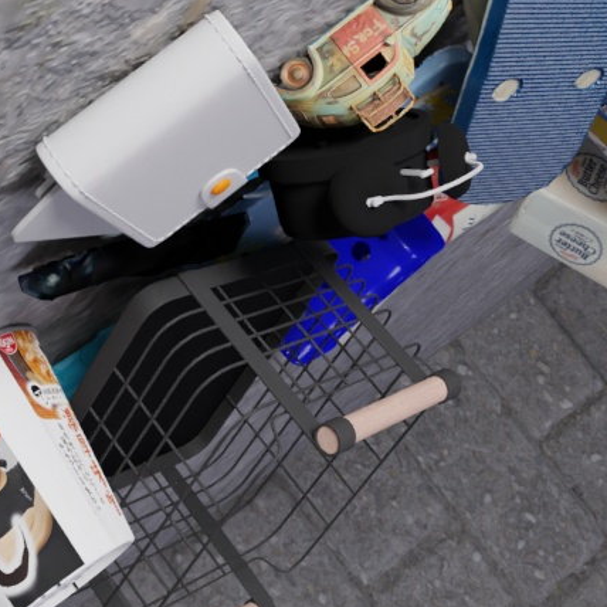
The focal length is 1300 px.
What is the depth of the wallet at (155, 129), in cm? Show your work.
Edge pixels: (17, 242), (258, 60)
Real span ≈ 12.4 cm
Span in the image = √((258 − 17)² + (242 − 60)²) = 302 px
Depth = focal length × real span / span in the image = 1300 × 12.4 / 302 = 53.4 cm
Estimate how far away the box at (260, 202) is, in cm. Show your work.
Edge pixels: (232, 250), (464, 76)
Real span ≈ 16.9 cm
Span in the image = √((464 − 232)² + (250 − 76)²) = 290 px
Depth = focal length × real span / span in the image = 1300 × 16.9 / 290 = 75.8 cm
